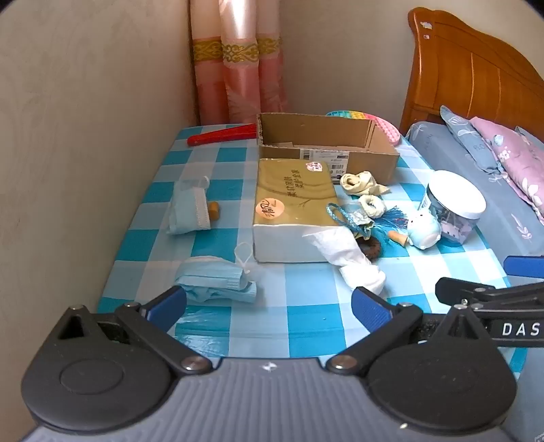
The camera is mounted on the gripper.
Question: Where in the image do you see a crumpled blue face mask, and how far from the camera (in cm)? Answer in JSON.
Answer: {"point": [218, 281], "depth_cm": 23}

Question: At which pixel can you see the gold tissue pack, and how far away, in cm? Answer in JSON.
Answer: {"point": [294, 201], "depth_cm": 27}

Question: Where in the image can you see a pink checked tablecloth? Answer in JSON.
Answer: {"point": null}

